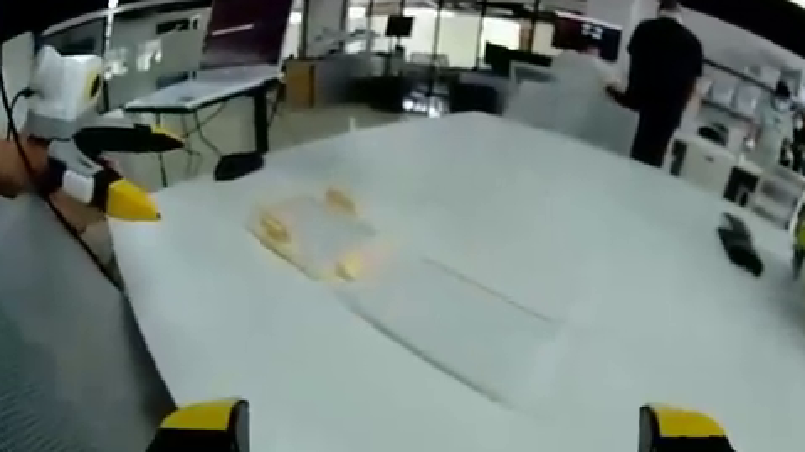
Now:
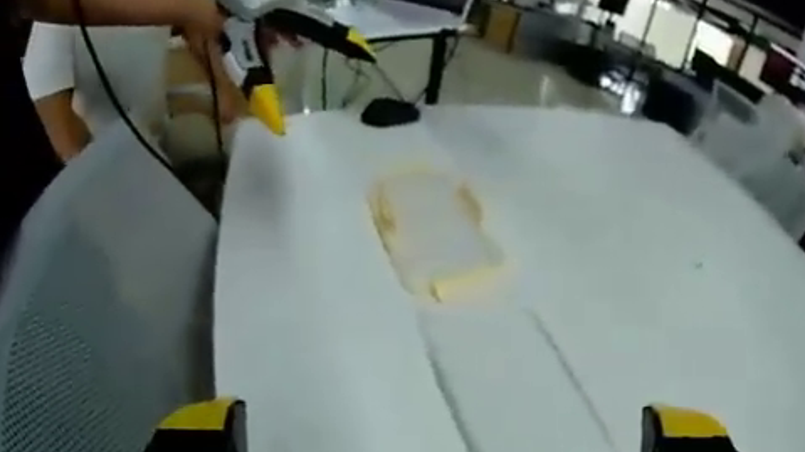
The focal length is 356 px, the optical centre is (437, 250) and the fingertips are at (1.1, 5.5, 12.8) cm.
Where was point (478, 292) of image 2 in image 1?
[379, 260]
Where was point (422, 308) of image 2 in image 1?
[338, 288]
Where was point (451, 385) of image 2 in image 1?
[398, 333]
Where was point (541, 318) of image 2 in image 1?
[442, 262]
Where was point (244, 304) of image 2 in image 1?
[180, 340]
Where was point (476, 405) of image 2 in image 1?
[427, 338]
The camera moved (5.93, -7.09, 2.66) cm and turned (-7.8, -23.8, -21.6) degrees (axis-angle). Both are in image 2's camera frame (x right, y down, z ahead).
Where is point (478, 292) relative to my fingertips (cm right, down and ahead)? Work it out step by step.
In image 1: (379, 260)
Lens distortion: small
With the camera's turn undone = (379, 260) rotated by (7.8, 23.8, 21.6) degrees = (536, 217)
Shift in y = 217 - 292 = -75 px
Pixels from centre = 217 - 250 = -33 px
Depth = (focal length * move down - pixels from centre * move ahead) / shift = (356 * (-7.09) - (-33) * 2.66) / (-75) = (-2524.04 - (-87.78)) / (-75) = -2436.26 / (-75) = 32.5 cm
Right of the camera = (x - centre x) * depth / focal length = (478 - 437) * 32.5 / 356 = 3.7 cm
Down from the camera = (y - centre y) * depth / focal length = (292 - 250) * 32.5 / 356 = 3.8 cm
Offset = (right, down, depth) - fingertips = (3.7, 3.8, 32.5) - (1.1, 5.5, 12.8) = (2.6, -1.7, 19.7) cm
Would closing now pinch that exact spot? no
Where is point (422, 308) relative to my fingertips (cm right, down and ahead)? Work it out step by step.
In image 1: (338, 288)
Lens distortion: small
With the camera's turn undone = (338, 288) rotated by (7.8, 23.8, 21.6) degrees = (488, 229)
Shift in y = 229 - 308 = -79 px
Pixels from centre = 229 - 250 = -21 px
Depth = (focal length * move down - pixels from centre * move ahead) / shift = (356 * (-7.09) - (-21) * 2.66) / (-79) = (-2524.04 - (-55.86)) / (-79) = -2468.18 / (-79) = 31.2 cm
Right of the camera = (x - centre x) * depth / focal length = (422 - 437) * 31.2 / 356 = -1.3 cm
Down from the camera = (y - centre y) * depth / focal length = (308 - 250) * 31.2 / 356 = 5.1 cm
Offset = (right, down, depth) - fingertips = (-1.3, 5.1, 31.2) - (1.1, 5.5, 12.8) = (-2.4, -0.4, 18.4) cm
Would closing now pinch that exact spot? no
